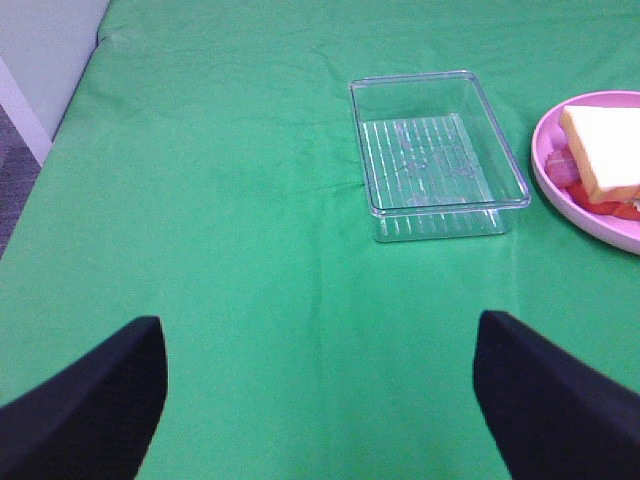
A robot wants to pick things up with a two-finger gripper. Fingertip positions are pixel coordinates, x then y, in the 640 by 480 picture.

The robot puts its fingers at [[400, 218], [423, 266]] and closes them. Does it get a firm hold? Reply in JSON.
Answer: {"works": false, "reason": "off_balance"}

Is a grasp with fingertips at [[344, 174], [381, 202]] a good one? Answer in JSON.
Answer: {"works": false, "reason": "slips"}

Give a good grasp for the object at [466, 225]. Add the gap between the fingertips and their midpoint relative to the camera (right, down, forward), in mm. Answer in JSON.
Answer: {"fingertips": [[338, 160], [378, 156]], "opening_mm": 40, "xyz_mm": [40, -60, 492]}

